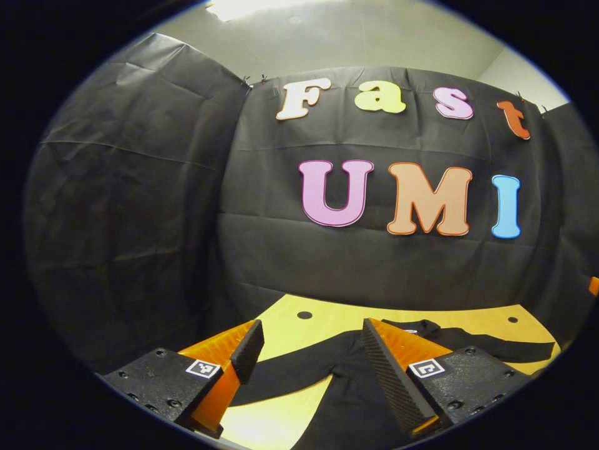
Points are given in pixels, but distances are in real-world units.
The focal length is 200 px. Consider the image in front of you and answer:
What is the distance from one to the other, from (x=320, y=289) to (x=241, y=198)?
0.582 meters

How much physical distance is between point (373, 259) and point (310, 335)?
0.380 m

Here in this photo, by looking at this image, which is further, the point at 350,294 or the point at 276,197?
the point at 276,197

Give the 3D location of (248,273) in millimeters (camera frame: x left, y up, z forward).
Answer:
(239, -253, 870)

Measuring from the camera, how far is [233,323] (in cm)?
91.7

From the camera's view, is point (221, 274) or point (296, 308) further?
point (221, 274)

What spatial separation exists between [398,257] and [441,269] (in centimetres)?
18.8

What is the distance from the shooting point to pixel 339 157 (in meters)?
0.741

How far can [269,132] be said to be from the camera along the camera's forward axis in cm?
88.7

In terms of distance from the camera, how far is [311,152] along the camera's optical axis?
0.795 m

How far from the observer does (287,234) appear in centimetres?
80.9

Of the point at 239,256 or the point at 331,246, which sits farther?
the point at 239,256

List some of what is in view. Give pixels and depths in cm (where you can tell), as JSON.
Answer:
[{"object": "black long-sleeved garment", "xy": [346, 380]}, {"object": "yellow wooden table", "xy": [315, 319], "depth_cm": 55.8}]

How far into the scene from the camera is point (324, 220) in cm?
75.7

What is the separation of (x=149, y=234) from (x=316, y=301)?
65.9cm

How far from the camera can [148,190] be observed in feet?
1.736

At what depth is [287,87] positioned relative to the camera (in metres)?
0.877

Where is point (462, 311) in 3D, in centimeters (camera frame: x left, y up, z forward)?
(-59.0, -36.3, 47.0)
